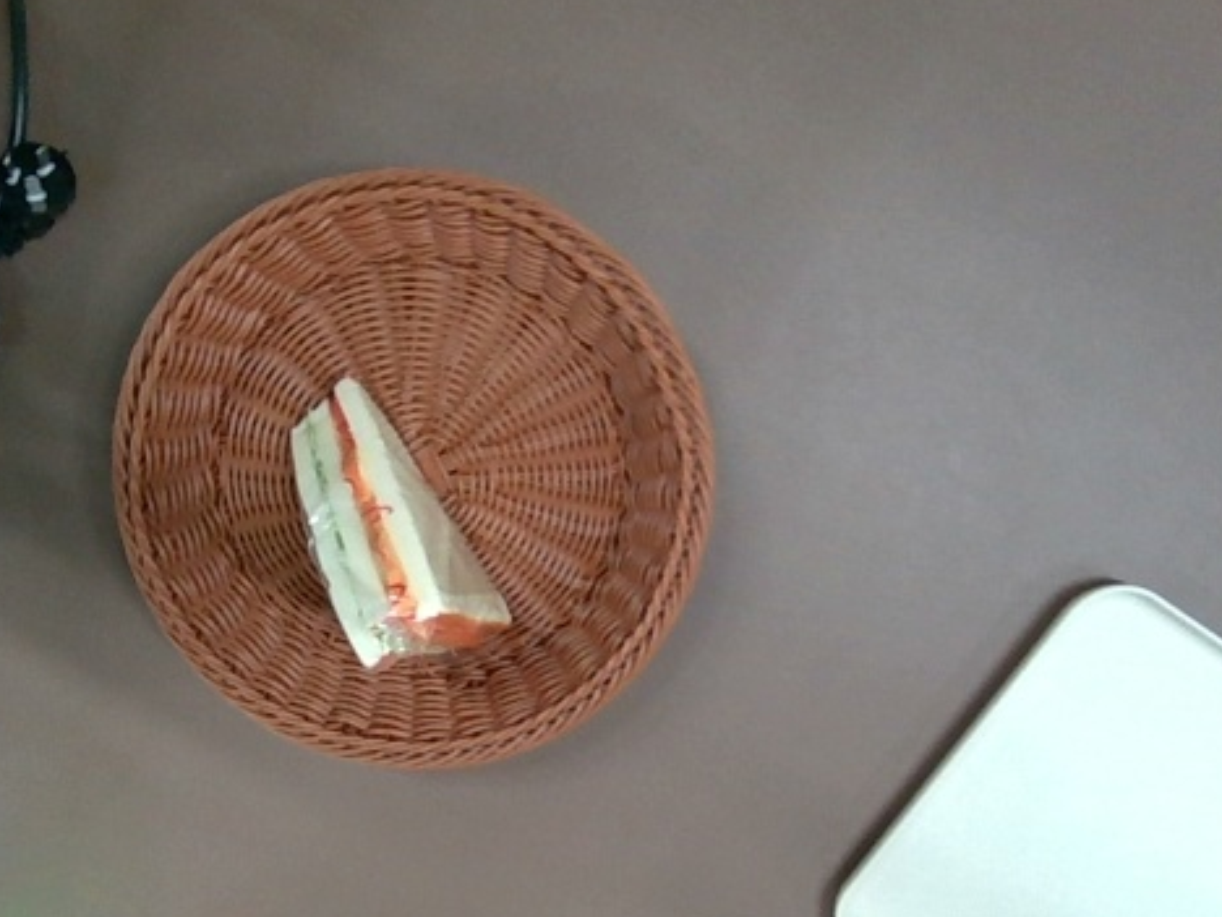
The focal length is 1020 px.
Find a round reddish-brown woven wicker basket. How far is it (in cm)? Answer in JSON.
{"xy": [502, 335], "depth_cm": 51.2}
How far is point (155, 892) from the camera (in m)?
0.622
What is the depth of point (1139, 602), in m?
0.551
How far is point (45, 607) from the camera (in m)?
0.576
